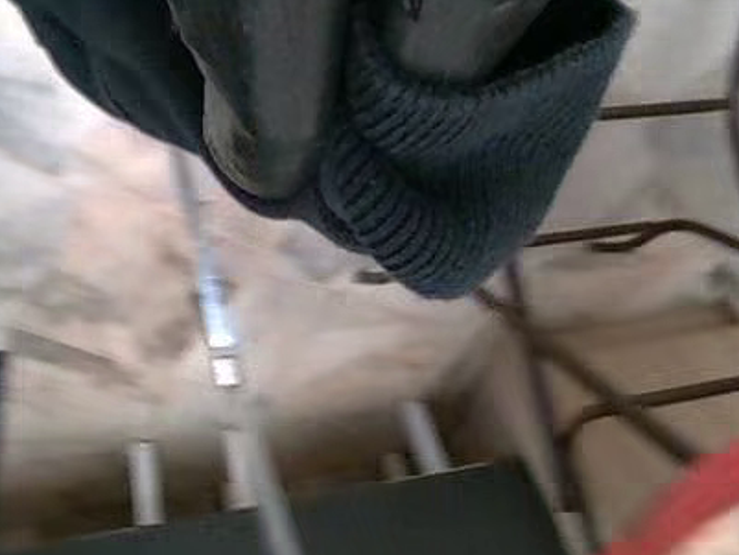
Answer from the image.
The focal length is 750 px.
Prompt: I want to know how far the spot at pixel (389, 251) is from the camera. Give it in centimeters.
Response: 7.9 centimetres

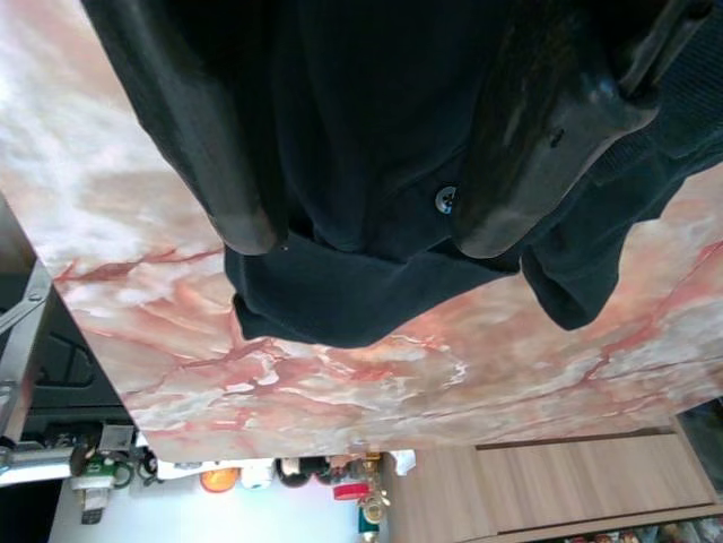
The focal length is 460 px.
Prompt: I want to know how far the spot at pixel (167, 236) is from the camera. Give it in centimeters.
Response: 22.9 centimetres

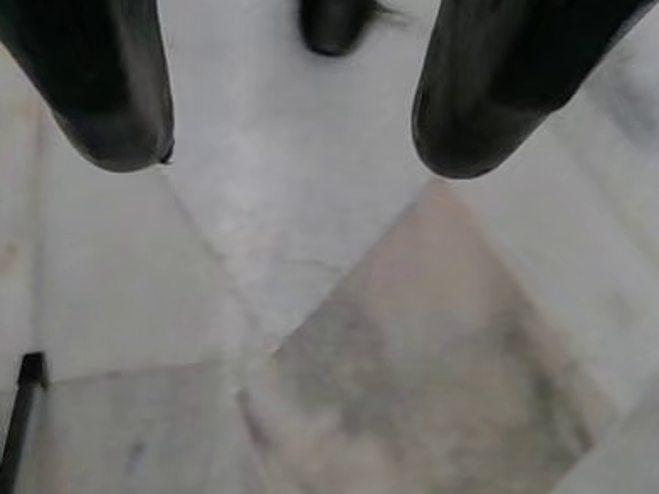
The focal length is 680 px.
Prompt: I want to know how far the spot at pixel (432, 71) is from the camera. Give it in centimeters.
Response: 9.3 centimetres

